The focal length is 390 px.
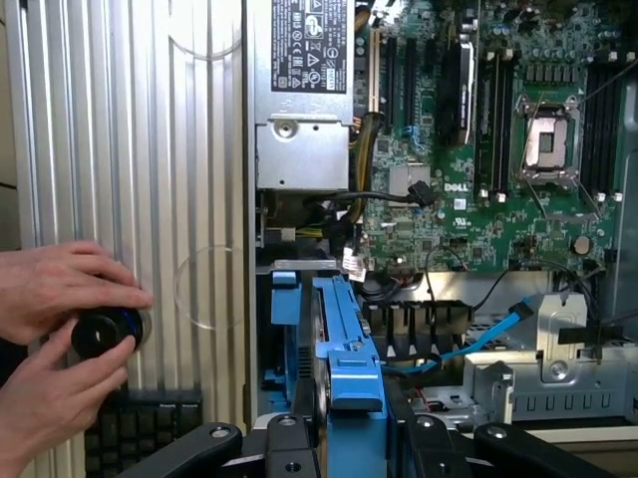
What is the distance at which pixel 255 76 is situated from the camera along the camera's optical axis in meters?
0.26

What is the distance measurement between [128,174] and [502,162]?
15.82 inches

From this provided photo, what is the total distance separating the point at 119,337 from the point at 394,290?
0.29 meters

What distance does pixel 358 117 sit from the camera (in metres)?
0.40

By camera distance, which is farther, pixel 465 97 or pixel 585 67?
pixel 585 67

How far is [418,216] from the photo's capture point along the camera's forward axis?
0.42 meters

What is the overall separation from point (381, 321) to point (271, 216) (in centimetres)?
13.9

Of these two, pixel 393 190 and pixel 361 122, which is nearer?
pixel 361 122

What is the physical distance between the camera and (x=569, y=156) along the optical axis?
432 millimetres

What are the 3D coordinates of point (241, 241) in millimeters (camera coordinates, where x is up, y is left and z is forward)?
(2, 85, 435)

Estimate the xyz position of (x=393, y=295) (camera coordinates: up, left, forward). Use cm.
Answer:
(-5.7, -8.3, 43.5)

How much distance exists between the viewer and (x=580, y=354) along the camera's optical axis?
369 millimetres

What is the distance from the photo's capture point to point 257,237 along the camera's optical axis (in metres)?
0.29

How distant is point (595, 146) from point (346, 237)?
305mm

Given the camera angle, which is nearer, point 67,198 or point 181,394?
point 67,198

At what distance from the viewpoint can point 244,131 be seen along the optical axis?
0.26 meters

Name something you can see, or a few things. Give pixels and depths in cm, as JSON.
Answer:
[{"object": "black knob", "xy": [100, 334], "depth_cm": 38.4}, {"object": "power supply", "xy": [305, 99], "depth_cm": 26.1}]

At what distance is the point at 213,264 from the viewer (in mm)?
437
